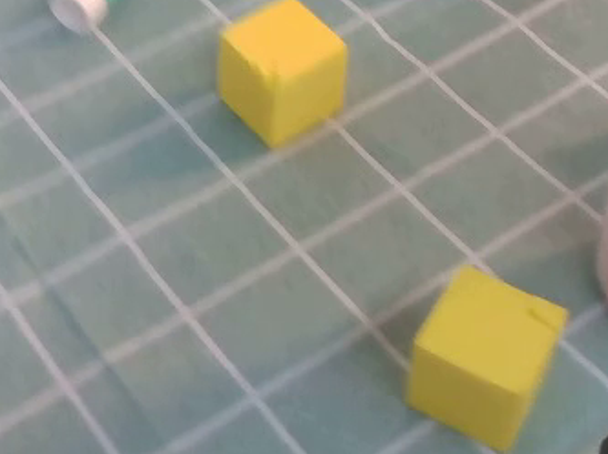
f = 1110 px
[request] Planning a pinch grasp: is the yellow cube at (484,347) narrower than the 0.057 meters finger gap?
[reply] yes
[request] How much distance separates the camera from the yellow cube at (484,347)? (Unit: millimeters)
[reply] 329 millimeters
